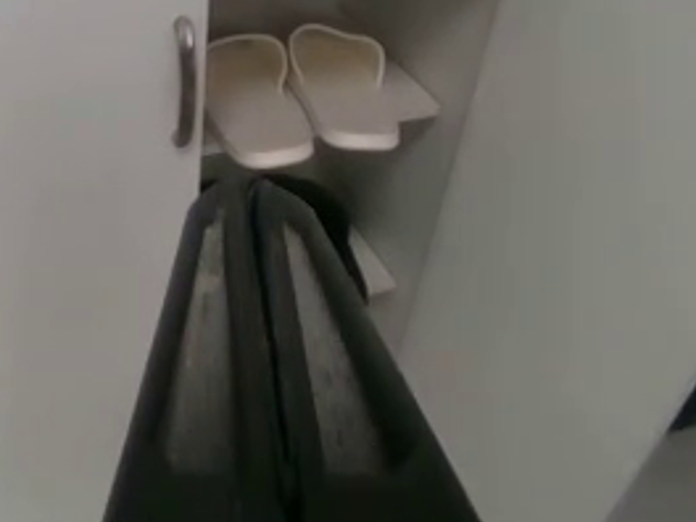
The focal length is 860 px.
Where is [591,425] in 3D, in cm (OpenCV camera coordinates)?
(16.6, 11.6, 64.8)

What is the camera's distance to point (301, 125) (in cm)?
64.7

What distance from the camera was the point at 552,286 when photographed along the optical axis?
651mm

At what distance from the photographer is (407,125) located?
0.760m

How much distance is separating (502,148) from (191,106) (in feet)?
0.842

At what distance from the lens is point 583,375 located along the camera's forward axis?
64.4 centimetres

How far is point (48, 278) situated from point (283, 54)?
10.29 inches

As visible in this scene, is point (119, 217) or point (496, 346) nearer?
point (119, 217)

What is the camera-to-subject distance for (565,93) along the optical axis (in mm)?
595

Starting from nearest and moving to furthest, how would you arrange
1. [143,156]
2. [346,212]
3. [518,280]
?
[143,156] → [518,280] → [346,212]

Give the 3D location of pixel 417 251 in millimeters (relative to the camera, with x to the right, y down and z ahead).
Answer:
(58, -8, 794)

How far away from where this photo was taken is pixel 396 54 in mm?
762

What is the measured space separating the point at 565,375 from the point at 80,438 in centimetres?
37.5

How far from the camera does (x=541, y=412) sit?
2.275 feet

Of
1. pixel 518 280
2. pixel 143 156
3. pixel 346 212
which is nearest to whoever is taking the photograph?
pixel 143 156

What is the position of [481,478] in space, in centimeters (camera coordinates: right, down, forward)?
(11.0, 18.8, 78.1)

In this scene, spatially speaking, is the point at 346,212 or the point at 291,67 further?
the point at 346,212

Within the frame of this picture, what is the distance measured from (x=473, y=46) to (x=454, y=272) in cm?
19.1

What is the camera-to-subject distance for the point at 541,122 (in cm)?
62.0

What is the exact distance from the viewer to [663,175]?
1.788ft

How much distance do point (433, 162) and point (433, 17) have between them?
0.117m

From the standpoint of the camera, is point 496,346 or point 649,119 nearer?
point 649,119
